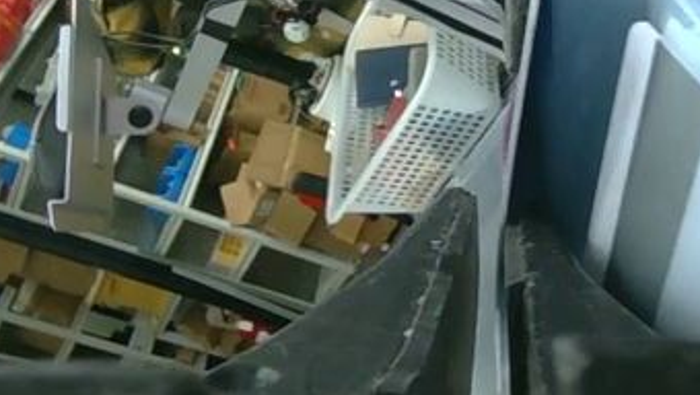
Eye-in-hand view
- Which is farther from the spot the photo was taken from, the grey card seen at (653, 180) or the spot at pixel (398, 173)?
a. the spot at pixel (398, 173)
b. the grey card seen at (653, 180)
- a
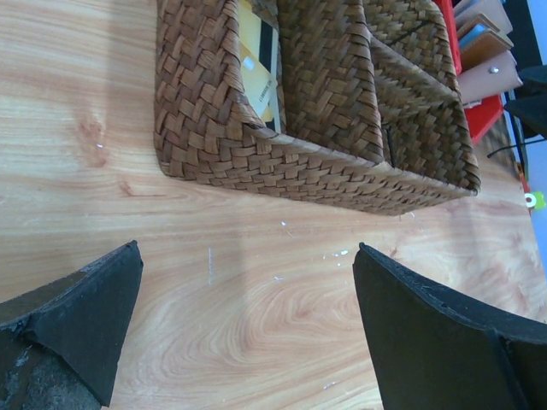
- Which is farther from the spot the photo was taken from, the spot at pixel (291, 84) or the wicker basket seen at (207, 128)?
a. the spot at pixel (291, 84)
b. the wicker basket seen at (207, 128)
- a
